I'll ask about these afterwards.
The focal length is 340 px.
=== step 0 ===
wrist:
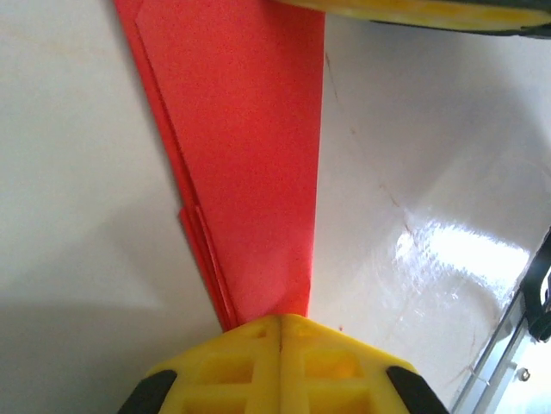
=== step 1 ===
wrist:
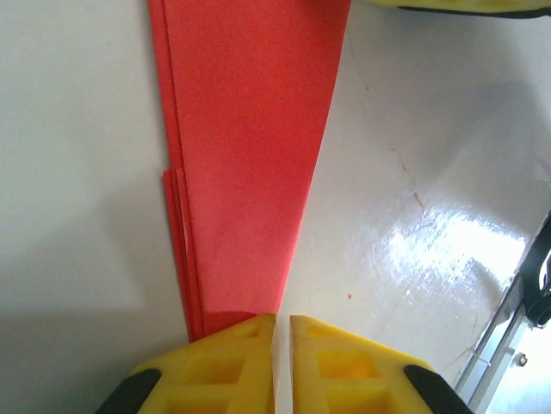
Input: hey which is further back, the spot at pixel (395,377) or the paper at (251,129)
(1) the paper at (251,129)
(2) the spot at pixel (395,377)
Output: 1
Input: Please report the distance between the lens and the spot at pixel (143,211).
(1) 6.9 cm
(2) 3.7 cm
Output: 1
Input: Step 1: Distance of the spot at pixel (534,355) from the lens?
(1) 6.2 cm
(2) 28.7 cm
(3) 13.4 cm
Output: 2
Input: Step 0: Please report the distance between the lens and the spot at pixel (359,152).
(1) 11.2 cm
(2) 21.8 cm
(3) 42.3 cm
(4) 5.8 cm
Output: 1
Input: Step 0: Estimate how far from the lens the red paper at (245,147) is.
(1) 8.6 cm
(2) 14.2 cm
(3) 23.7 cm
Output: 1
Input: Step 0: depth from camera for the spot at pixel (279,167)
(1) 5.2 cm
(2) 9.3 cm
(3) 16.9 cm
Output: 2
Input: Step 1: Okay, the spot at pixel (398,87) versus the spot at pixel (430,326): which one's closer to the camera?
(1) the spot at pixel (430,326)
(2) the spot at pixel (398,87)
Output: 2
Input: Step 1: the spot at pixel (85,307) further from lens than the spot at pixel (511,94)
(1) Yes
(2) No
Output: 2
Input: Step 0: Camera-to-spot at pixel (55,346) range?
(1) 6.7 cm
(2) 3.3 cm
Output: 1
